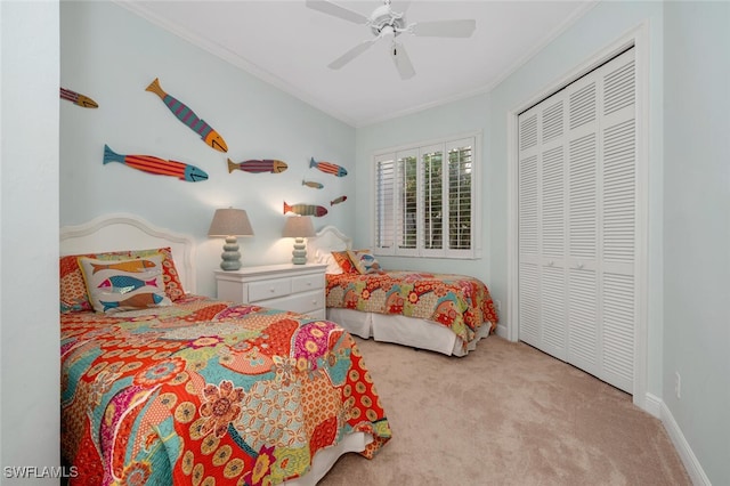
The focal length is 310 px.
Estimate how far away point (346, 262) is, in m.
3.801
